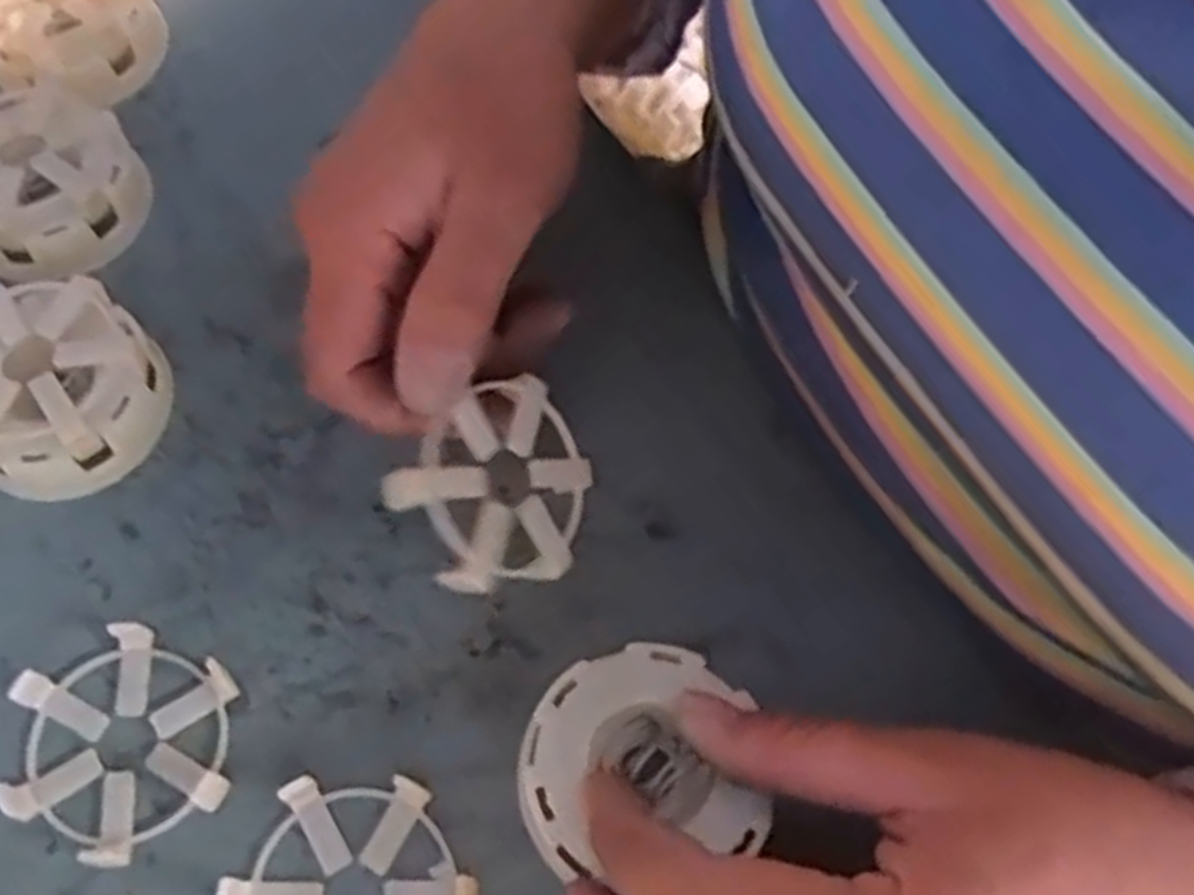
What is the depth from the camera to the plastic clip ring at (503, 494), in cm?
29.4
